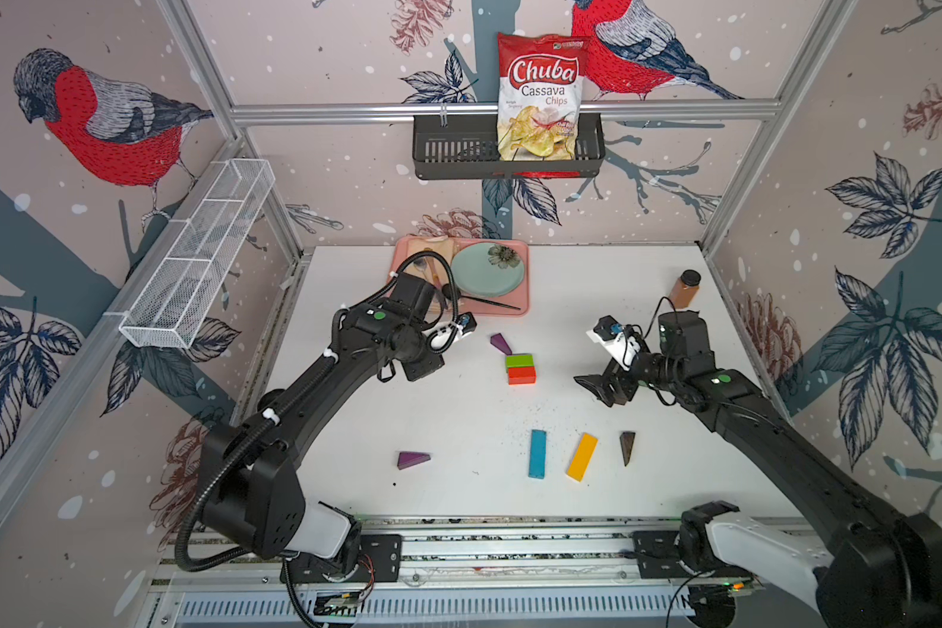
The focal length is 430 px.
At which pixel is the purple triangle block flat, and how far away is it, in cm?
(406, 460), 83.6 cm
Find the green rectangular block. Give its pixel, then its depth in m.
(511, 360), 0.983 m
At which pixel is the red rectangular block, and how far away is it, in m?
(527, 375), 0.939 m
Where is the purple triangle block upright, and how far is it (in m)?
(497, 340), 1.007 m
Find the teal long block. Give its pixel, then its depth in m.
(538, 438), 0.877 m
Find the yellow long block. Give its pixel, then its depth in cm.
(580, 463), 85.2 cm
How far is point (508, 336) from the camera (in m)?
1.034
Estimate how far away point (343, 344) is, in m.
0.544
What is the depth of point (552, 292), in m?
1.118
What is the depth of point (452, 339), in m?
0.720
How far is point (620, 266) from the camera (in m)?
1.160
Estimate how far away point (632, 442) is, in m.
0.851
